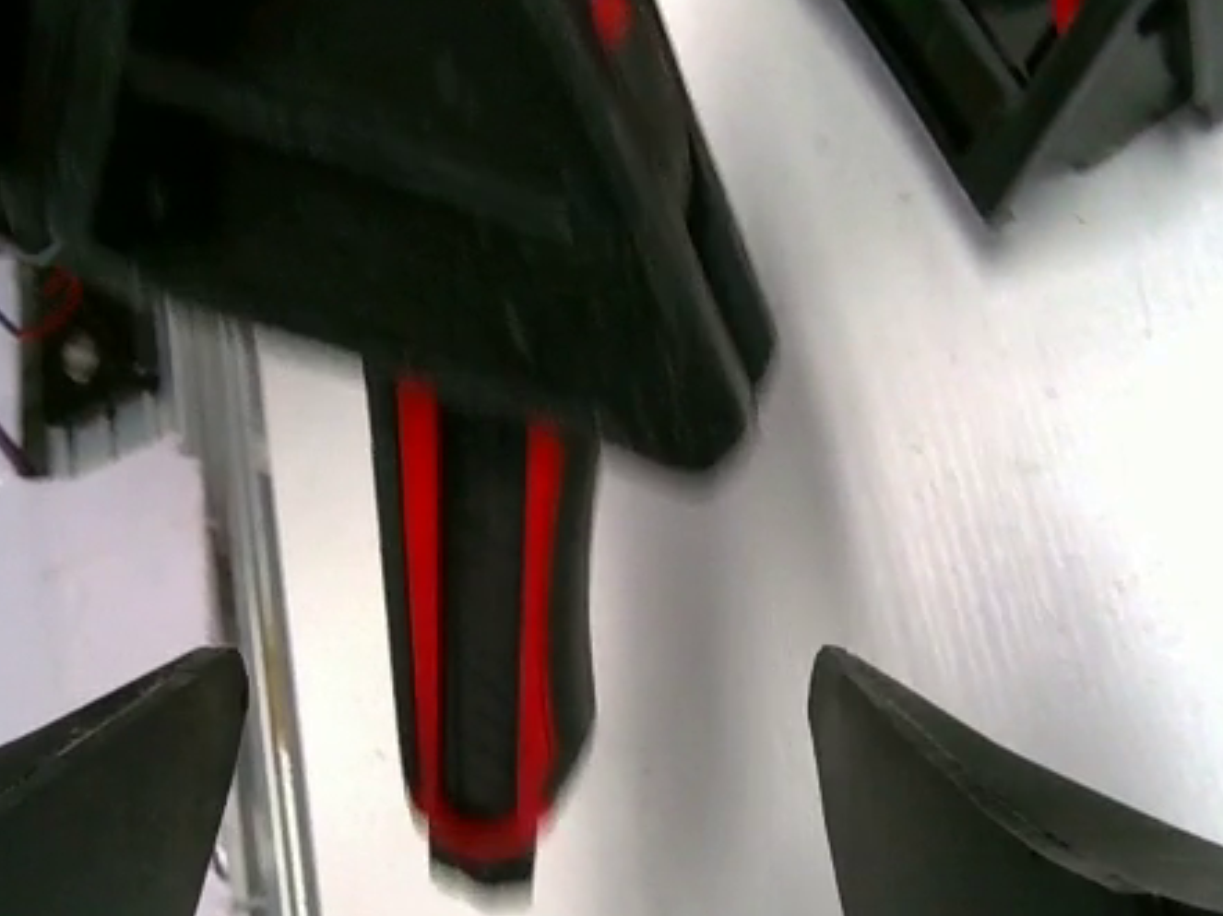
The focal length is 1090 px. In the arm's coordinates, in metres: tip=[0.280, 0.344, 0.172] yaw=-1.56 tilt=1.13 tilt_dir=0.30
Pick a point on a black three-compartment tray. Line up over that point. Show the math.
Black three-compartment tray: pixel (1163, 29)
Spot straight below the gripper: (854, 711)
Error right in the picture ≈ 0.083 m
Error up in the picture ≈ 0.132 m
Picture right, in the arm's axes = (cos(yaw), sin(yaw)) = (cos(-1.56), sin(-1.56)) = (0.011, -1.000)
Picture up, in the arm's axes = (-sin(yaw), cos(yaw)) = (1.000, 0.011)
Move = error right × picture right + error up × picture up = 0.083 × (0.011, -1.000) + 0.132 × (1.000, 0.011) = (0.133, -0.082) m
Target = tip + move = (0.280, 0.344) + (0.133, -0.082) = (0.413, 0.262) m
Distance to move = √(0.133² + (-0.082)²) = 0.156 m
Lined up already (within 0.02 m)? 0.156 ≥ 0.02, so no
